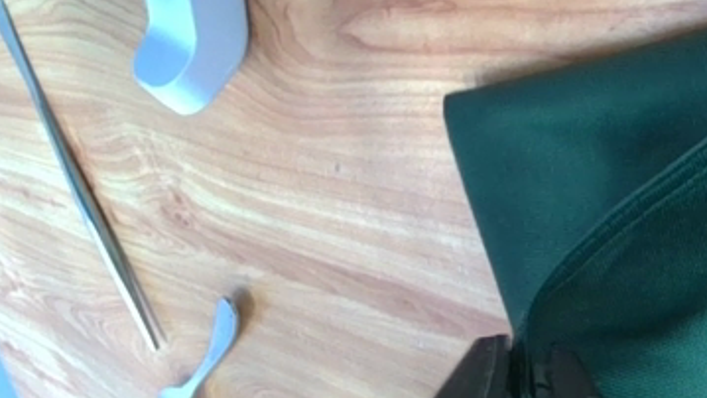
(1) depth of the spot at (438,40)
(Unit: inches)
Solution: 9.0
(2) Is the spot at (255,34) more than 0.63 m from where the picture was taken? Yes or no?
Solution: no
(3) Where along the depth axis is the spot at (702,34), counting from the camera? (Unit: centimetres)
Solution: 16.5
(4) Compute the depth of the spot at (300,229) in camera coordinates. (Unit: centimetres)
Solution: 32.1
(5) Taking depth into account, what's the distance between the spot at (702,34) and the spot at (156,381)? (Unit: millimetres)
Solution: 414
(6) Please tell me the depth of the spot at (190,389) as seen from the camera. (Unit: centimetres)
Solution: 45.3
